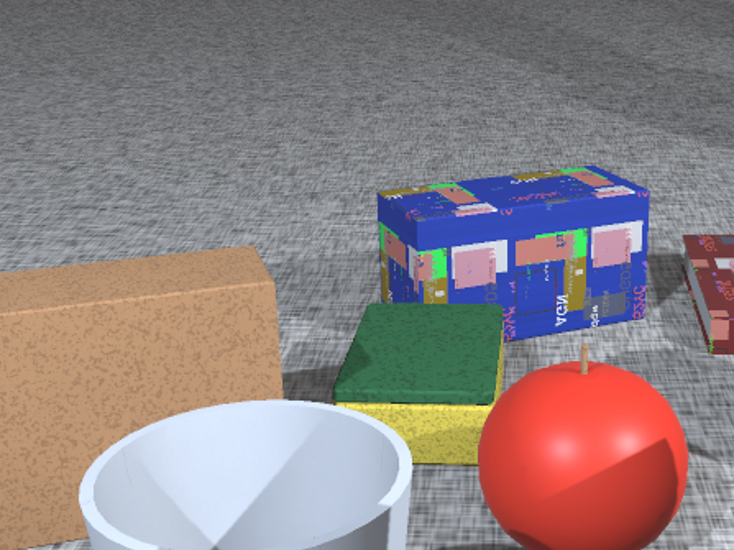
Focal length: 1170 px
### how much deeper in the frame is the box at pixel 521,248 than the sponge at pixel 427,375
around 102 millimeters

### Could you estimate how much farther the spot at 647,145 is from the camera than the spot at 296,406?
around 699 millimeters

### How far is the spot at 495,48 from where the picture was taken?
around 1555 millimeters

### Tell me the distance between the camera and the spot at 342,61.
around 1486 millimeters

